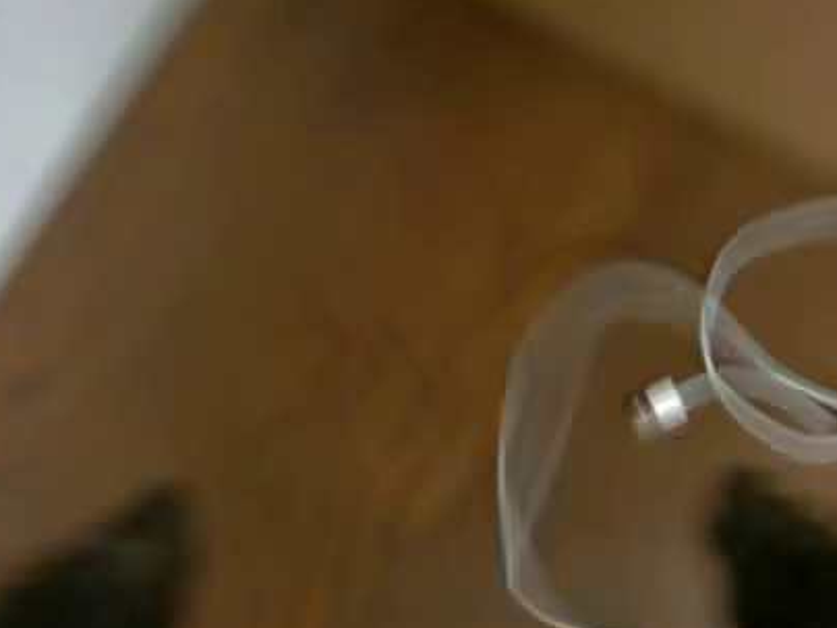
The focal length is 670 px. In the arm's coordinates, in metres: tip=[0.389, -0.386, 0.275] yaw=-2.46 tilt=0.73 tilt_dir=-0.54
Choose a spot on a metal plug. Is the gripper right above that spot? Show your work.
Metal plug: at (664, 409)
Where the gripper would land: (592, 486)
Offset right in the picture ≈ 0.039 m
Offset up in the picture ≈ 0.040 m
Picture right, in the arm's axes = (cos(yaw), sin(yaw)) = (cos(-2.46), sin(-2.46)) = (-0.777, -0.630)
Picture up, in the arm's axes = (-sin(yaw), cos(yaw)) = (0.630, -0.777)
Move = offset right * picture right + offset up * picture up = 0.039 * (-0.777, -0.630) + 0.040 * (0.630, -0.777) = (-0.005, -0.056) m
Target = tip + move = (0.389, -0.386) + (-0.005, -0.056) = (0.384, -0.442) m
Length of the move = sqrt((-0.005)^2 + (-0.056)^2) = 0.056 m
Lined up (within 0.02 m)? 0.056 >= 0.02, so no
